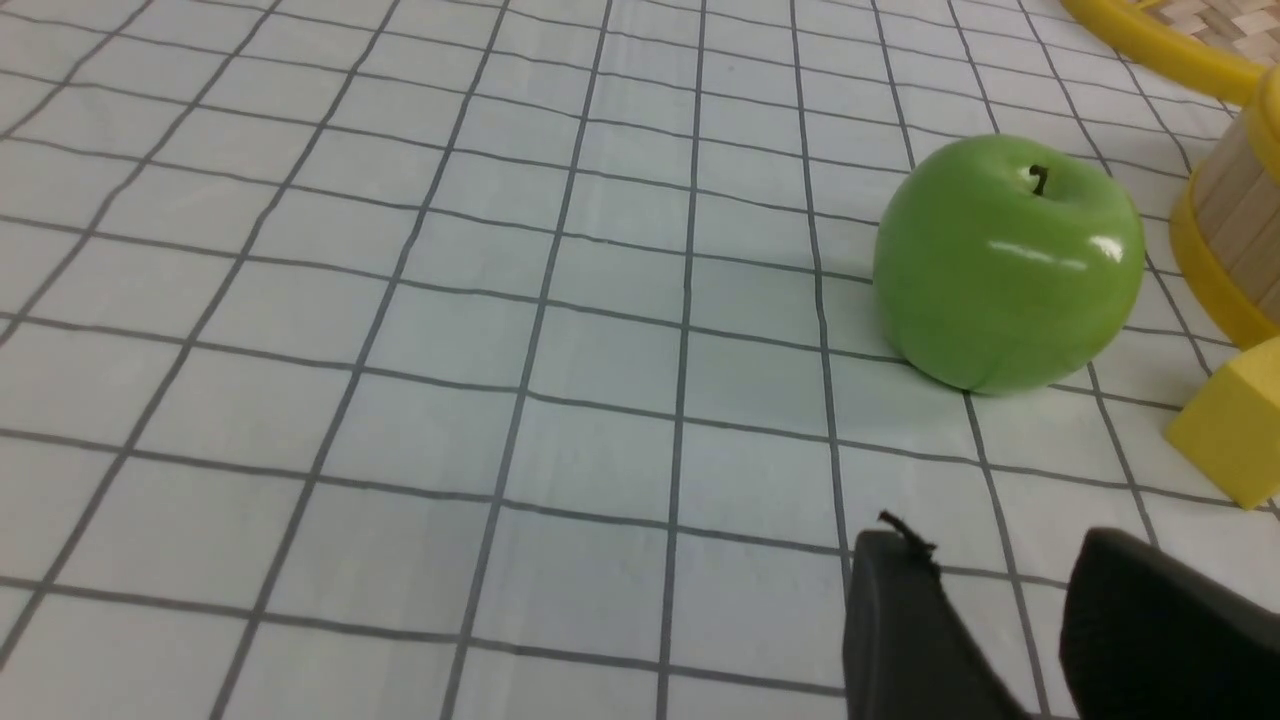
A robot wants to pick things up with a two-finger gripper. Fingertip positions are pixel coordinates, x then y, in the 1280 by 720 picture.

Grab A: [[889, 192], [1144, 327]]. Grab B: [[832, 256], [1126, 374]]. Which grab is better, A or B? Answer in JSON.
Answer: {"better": "A", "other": "slips"}

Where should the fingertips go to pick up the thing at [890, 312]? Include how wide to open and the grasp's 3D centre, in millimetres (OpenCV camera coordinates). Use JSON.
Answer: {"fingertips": [[869, 209], [1140, 332]], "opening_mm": 90, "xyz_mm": [112, -33, 287]}

